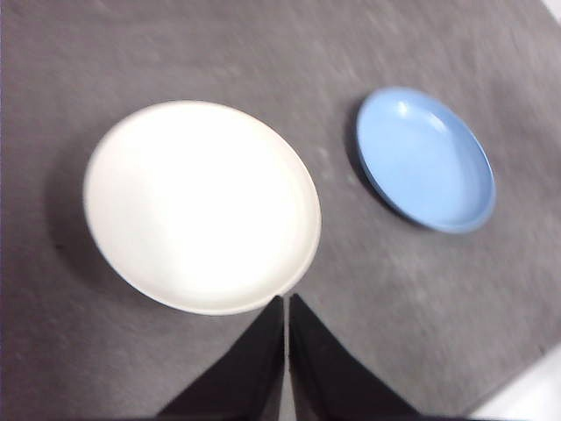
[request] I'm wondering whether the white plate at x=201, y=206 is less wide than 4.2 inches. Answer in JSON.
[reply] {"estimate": false}
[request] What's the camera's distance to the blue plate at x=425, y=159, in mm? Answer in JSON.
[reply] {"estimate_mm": 513}
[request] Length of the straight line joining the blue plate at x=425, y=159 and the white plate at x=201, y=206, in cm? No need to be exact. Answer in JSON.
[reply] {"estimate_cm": 30}
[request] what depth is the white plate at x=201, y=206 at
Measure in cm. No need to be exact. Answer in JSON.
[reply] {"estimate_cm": 36}
